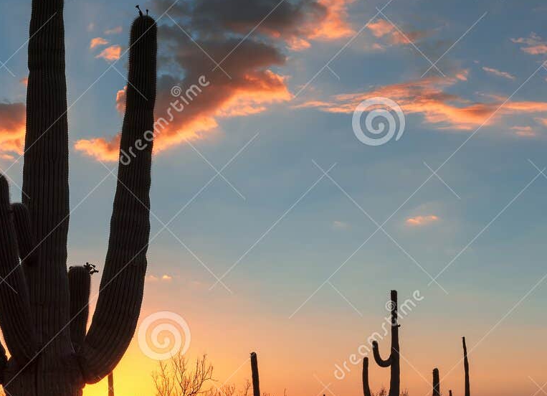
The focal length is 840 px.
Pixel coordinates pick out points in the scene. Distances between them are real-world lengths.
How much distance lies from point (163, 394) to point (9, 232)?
940 cm

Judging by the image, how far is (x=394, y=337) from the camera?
23.9 meters

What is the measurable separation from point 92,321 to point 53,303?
0.64 metres

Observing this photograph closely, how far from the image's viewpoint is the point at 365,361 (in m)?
27.6

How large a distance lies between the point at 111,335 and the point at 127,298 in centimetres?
47

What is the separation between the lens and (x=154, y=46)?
1090 cm

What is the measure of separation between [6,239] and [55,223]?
1.02 metres

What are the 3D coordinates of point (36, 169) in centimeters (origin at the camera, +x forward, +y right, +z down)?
(968, -271, -32)

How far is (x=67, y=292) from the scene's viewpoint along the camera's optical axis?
957 cm

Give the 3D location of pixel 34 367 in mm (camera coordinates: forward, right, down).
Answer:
(9014, -2586, 1831)

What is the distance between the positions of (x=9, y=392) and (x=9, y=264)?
1.49 m

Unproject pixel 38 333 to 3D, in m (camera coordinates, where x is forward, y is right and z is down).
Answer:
(9.05, -2.54, 1.47)

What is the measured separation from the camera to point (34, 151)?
9743mm

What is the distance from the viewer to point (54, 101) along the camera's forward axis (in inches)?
390

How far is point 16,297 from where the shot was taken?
880 centimetres

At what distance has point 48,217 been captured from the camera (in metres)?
9.57

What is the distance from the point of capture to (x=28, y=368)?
29.6 feet

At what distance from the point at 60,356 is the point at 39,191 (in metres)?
1.89
